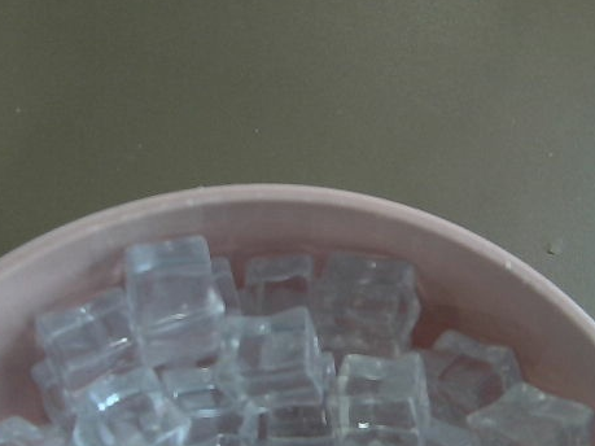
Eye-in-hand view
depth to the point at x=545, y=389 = 158 mm
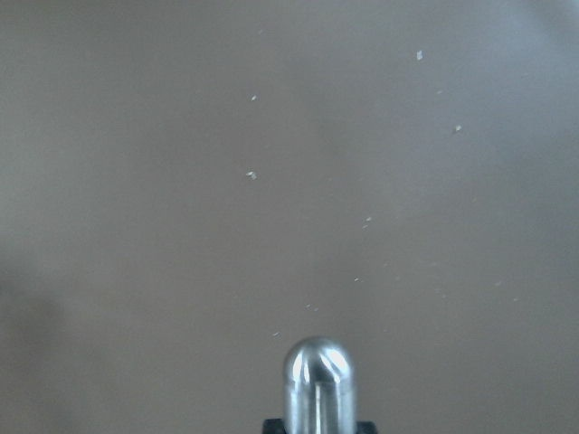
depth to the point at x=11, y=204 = 314 mm
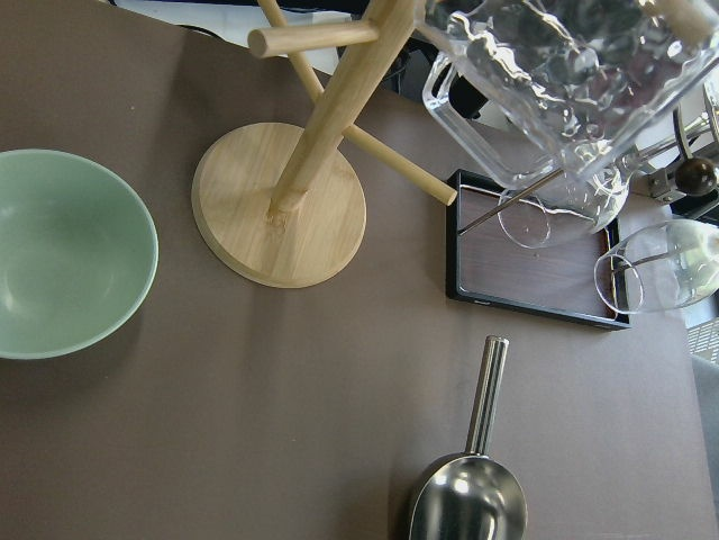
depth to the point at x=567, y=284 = 540 mm
